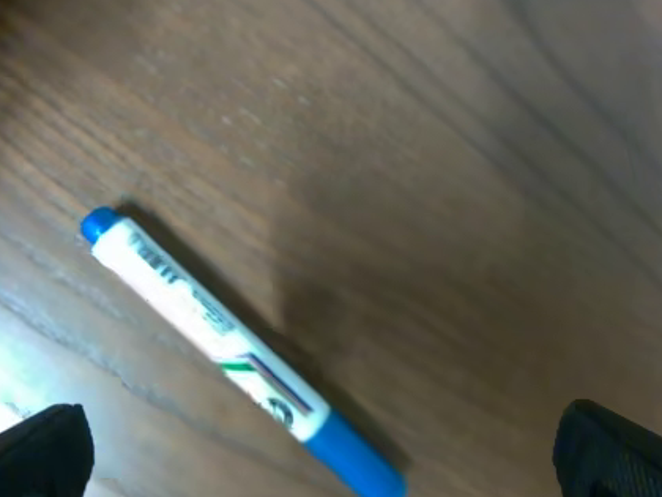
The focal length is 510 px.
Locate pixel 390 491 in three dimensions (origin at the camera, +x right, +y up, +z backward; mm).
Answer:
(21, -86, -180)

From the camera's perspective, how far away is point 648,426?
0.206 meters

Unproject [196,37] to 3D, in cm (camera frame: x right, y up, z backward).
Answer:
(-4.8, 7.5, -18.1)

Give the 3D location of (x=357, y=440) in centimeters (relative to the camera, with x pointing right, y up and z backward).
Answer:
(0.9, -6.7, -17.8)

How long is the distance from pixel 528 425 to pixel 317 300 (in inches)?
3.75

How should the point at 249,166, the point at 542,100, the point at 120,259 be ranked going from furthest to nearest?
1. the point at 542,100
2. the point at 249,166
3. the point at 120,259

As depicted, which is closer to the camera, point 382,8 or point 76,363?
point 76,363

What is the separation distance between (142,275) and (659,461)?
138 millimetres

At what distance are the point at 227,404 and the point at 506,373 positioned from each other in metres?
0.105

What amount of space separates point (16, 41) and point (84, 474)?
5.79 inches

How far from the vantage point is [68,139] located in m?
0.170

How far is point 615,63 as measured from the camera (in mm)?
213

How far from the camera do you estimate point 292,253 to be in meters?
0.182

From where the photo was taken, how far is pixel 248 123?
0.598 feet

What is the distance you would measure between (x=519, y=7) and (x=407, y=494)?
0.634ft

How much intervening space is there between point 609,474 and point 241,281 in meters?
0.127

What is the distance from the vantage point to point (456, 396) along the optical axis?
7.53 inches

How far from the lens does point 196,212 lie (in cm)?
17.7

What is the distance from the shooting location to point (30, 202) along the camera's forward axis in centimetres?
16.6

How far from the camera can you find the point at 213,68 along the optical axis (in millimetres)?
181

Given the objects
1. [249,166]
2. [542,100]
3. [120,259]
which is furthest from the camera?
[542,100]

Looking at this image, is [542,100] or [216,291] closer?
[216,291]
